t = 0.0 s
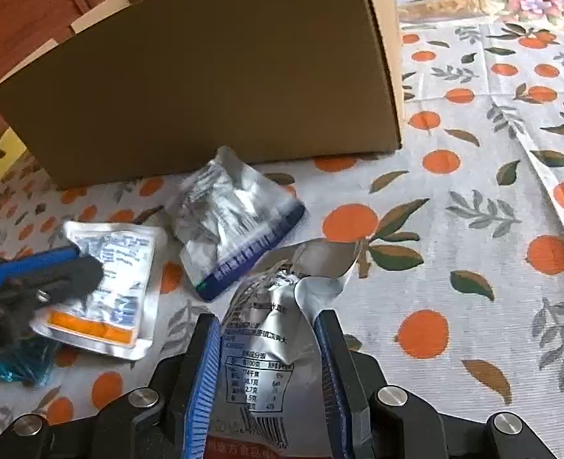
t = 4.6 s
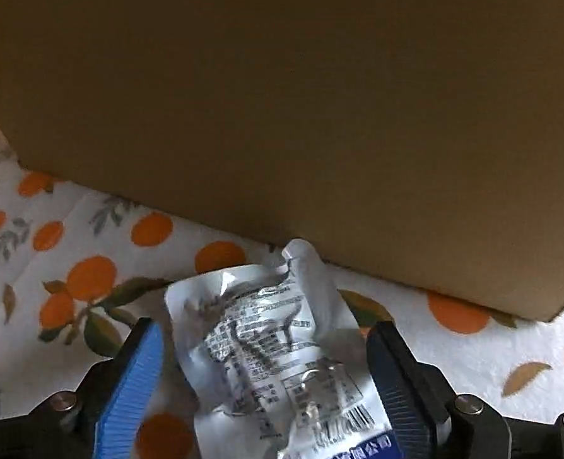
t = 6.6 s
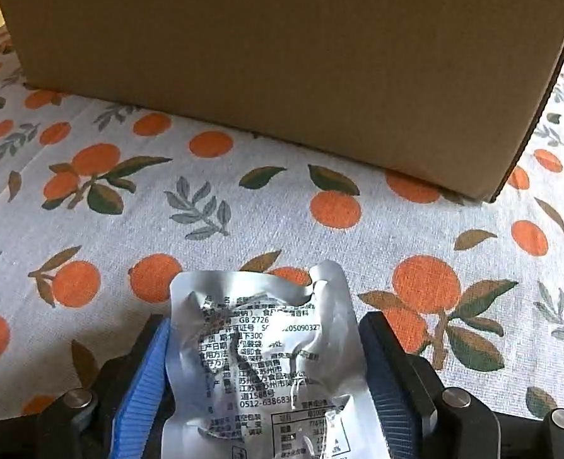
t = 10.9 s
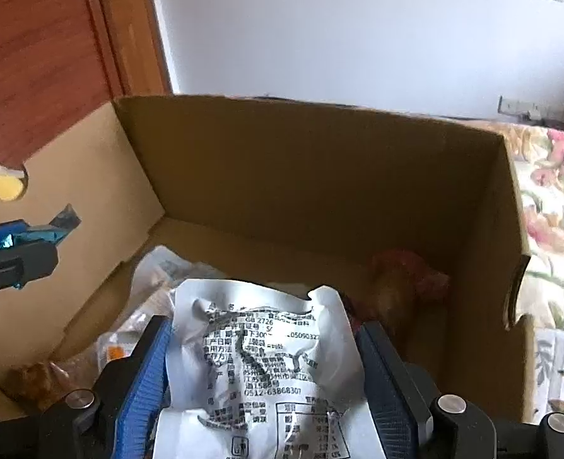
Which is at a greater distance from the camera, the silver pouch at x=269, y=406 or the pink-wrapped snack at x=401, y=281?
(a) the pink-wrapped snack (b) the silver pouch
a
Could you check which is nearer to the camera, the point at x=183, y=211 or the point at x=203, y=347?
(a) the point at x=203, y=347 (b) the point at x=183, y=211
a
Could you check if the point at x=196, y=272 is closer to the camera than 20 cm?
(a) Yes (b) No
b
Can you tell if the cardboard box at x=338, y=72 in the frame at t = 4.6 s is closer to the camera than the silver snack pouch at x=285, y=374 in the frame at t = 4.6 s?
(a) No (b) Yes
b
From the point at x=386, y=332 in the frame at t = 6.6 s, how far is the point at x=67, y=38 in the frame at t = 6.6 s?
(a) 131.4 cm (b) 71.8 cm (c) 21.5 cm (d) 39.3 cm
c
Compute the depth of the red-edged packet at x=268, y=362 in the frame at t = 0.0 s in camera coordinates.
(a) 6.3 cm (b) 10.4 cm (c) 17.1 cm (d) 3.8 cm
b
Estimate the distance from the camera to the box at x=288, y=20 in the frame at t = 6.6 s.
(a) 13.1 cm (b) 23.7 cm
a
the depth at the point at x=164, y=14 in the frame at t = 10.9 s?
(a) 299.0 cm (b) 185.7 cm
b
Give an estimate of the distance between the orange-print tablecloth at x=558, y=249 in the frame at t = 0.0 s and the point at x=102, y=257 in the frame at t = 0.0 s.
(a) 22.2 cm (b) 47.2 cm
a
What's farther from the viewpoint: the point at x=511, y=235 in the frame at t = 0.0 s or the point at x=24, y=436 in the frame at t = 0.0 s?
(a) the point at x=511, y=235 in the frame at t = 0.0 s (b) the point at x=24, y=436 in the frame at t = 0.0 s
a
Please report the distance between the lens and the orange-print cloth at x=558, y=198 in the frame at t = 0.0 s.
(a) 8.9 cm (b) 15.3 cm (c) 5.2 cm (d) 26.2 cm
b
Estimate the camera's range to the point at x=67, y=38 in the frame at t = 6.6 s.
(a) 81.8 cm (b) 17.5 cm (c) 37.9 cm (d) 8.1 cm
b
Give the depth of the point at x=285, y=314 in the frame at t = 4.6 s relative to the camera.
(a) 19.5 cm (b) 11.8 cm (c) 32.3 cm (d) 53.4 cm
b
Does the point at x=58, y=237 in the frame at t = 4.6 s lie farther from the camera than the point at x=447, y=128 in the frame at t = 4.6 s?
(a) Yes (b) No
a
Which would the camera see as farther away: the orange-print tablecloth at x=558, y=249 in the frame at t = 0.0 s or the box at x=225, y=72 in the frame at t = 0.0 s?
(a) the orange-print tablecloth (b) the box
b
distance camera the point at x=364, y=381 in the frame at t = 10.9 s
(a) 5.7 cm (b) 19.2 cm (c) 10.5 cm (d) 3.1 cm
c
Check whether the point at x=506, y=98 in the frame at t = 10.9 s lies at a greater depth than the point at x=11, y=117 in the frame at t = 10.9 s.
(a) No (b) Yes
b
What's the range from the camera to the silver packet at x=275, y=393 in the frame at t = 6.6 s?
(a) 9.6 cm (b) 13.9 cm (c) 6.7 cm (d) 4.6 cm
a
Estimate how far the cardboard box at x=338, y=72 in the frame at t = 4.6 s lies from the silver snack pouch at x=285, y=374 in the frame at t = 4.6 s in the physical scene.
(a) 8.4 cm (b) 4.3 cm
a
